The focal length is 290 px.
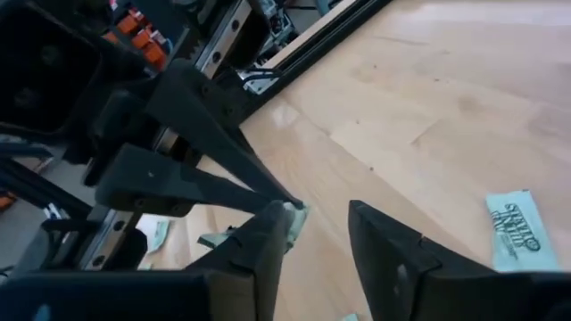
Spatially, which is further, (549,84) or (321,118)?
(321,118)

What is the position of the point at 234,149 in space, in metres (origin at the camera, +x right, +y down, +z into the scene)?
(-0.022, -0.006, 0.121)

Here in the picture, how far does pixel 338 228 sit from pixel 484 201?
11.8 cm

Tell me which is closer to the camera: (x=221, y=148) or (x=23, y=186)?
(x=221, y=148)

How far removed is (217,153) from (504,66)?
0.312 m

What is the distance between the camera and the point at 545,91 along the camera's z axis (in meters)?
0.245

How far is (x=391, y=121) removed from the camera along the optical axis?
12.78 inches

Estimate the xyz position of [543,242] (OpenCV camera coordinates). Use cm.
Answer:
(15.8, 4.9, 17.8)

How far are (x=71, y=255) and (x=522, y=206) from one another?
27.0 cm

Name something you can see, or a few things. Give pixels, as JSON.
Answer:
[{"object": "sachet", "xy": [294, 214]}]

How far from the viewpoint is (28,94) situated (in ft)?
0.370

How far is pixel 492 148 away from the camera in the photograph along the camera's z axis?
0.238 m

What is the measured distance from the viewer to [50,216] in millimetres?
477

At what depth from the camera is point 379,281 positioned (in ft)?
0.258

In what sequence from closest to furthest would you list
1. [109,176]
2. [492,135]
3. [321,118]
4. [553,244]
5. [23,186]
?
[109,176] < [553,244] < [492,135] < [321,118] < [23,186]

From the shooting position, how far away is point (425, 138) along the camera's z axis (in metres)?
0.283

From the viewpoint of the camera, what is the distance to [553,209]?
187mm

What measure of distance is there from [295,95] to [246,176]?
39.4cm
